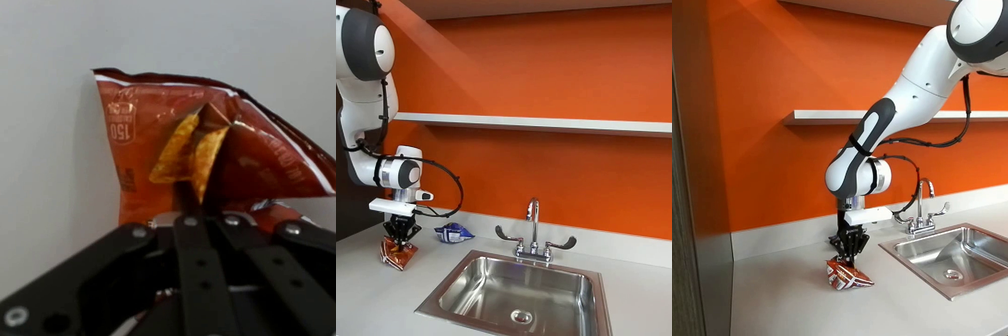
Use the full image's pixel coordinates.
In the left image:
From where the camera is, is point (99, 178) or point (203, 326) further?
point (99, 178)

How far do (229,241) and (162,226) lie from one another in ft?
0.088

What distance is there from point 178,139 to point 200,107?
0.61 inches

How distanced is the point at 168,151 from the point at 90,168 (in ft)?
0.207

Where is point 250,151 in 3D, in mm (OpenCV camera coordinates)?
(32, -6, 150)

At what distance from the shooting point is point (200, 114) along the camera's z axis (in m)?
0.151

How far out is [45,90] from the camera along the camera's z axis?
0.602 feet

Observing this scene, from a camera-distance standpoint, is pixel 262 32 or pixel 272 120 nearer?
pixel 272 120

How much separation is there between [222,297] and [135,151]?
0.280 feet

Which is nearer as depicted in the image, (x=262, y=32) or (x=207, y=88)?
(x=207, y=88)

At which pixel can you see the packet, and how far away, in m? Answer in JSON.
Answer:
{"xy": [146, 139], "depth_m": 0.157}

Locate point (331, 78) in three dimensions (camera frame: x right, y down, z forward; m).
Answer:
(0.088, -0.049, 0.213)

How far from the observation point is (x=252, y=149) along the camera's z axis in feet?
0.488

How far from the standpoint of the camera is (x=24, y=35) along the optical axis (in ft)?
0.575

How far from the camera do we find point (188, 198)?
150 millimetres

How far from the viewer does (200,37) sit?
0.193 metres

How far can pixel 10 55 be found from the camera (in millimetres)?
176

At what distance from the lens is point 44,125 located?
0.188 metres
